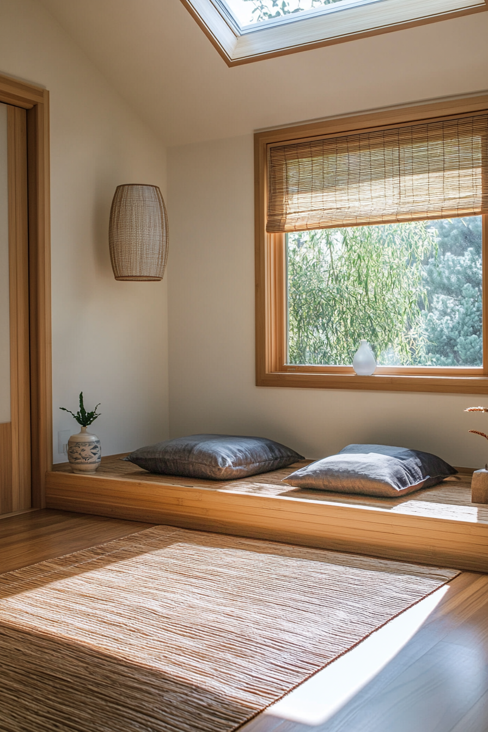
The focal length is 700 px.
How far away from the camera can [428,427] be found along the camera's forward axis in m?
3.75

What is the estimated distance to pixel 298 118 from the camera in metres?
4.10

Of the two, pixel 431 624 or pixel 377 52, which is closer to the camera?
pixel 431 624

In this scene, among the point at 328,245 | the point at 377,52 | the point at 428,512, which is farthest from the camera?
the point at 328,245

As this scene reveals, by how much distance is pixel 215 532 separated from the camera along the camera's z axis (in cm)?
327

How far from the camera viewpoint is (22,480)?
12.4 feet

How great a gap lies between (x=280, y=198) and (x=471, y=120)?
45.9 inches

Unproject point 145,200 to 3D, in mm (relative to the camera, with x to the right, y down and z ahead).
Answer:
(-565, -951, 3998)

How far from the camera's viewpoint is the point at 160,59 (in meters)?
3.92

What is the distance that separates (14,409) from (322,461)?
1.66 meters

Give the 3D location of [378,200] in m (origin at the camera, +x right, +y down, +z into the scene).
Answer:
(0.76, -0.93, 3.92)

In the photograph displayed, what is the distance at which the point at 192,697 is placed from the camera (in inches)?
66.7

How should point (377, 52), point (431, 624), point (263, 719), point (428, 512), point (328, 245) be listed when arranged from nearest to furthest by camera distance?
point (263, 719), point (431, 624), point (428, 512), point (377, 52), point (328, 245)

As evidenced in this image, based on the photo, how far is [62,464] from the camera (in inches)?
155

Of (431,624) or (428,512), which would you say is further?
(428,512)

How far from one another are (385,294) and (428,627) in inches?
88.8

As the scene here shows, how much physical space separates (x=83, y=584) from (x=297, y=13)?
117 inches

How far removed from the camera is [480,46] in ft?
11.0

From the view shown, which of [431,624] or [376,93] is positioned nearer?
[431,624]

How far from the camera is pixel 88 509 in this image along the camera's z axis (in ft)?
12.0

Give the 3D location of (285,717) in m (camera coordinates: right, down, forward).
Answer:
(0.10, 0.82, 1.62)

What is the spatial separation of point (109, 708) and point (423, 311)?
284 cm

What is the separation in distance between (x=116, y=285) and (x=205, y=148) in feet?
3.51
